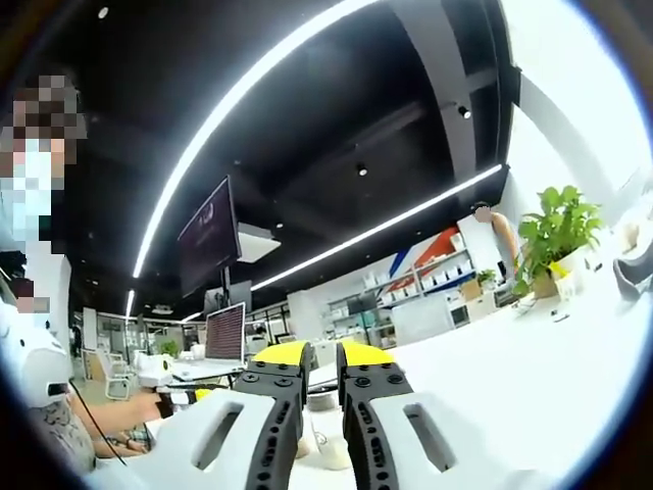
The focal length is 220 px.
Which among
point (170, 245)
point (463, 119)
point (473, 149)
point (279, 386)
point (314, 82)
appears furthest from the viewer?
point (170, 245)

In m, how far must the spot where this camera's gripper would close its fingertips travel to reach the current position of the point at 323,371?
1.041

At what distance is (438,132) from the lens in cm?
263.0

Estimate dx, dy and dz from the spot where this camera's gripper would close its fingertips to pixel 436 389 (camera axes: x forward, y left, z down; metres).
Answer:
(0.217, -0.226, 0.249)

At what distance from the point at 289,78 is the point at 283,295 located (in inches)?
217.83

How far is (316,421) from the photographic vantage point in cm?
19.4

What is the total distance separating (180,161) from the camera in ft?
5.547

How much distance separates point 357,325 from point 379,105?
5145 millimetres

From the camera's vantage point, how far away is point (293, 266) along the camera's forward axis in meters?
5.403

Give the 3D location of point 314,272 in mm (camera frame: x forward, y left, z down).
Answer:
(6019, 313, 675)

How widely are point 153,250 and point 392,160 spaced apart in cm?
499.0

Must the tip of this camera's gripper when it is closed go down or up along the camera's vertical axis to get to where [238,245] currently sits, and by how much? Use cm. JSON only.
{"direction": "up", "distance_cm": 6.4}

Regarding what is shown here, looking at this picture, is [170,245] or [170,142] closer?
[170,142]

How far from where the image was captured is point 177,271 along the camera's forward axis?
4411 mm

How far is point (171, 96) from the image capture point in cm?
140.8

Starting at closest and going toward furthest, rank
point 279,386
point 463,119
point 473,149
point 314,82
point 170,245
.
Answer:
point 279,386 → point 314,82 → point 463,119 → point 473,149 → point 170,245

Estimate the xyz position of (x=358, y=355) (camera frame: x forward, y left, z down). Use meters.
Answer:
(0.087, -0.015, 0.048)

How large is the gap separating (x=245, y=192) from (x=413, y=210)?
3.063 m

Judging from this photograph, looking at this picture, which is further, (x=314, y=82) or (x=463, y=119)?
(x=463, y=119)

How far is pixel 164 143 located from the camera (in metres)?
1.875

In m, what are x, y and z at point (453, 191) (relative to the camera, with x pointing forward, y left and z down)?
(3.579, -2.495, -1.108)

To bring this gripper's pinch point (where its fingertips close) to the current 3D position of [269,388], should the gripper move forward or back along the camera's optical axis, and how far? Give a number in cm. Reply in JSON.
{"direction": "back", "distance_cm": 5.7}

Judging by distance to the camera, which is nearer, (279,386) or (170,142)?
(279,386)

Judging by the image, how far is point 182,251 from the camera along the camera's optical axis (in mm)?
1016

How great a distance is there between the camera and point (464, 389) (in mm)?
280

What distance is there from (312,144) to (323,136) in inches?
7.42

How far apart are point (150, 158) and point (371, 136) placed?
3.046 metres
